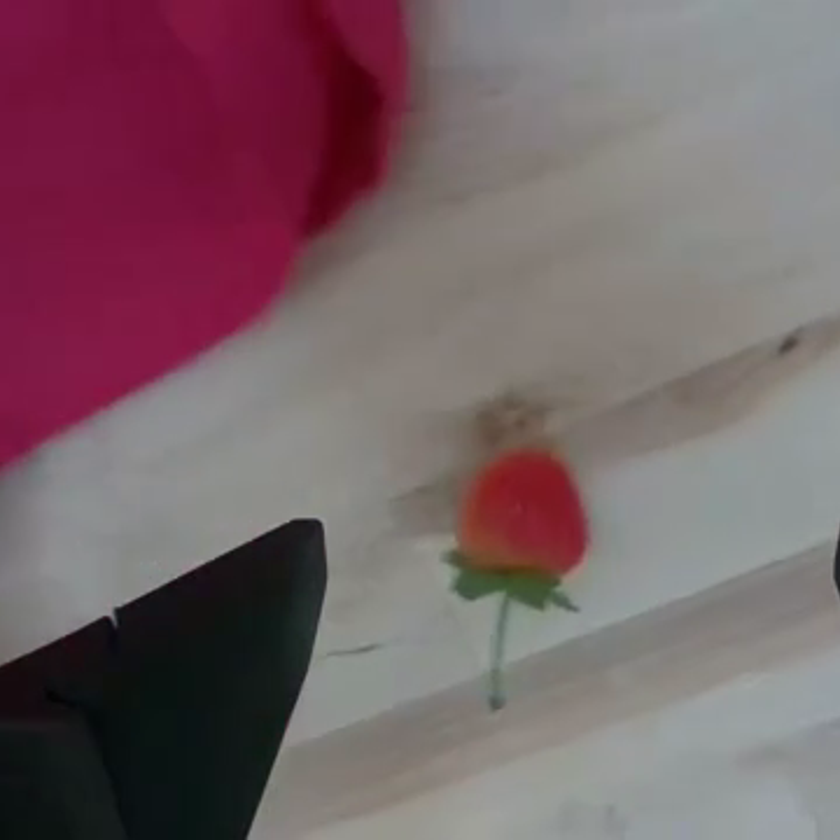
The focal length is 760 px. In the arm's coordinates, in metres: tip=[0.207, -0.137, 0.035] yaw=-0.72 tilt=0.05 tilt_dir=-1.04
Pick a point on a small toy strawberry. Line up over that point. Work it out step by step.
Small toy strawberry: pixel (521, 528)
Where the gripper would land: (559, 438)
Error right in the picture ≈ -0.009 m
Error up in the picture ≈ -0.011 m
Picture right, in the arm's axes = (cos(yaw), sin(yaw)) = (cos(-0.72), sin(-0.72)) = (0.752, -0.659)
Picture up, in the arm's axes = (-sin(yaw), cos(yaw)) = (0.659, 0.752)
Move = error right × picture right + error up × picture up = -0.009 × (0.752, -0.659) + (-0.011) × (0.659, 0.752) = (-0.014, -0.002) m
Goal = tip + move = (0.207, -0.137) + (-0.014, -0.002) = (0.193, -0.139) m
Length of the move = √((-0.014)² + (-0.002)²) = 0.014 m
Already lined up (within 0.02 m)? 0.014 < 0.02, so yes
